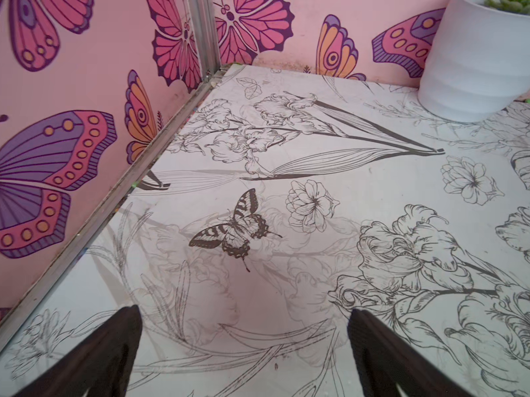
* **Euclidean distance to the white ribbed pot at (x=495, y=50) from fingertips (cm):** 34.0
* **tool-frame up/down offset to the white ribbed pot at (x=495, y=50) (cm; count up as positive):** 10.8
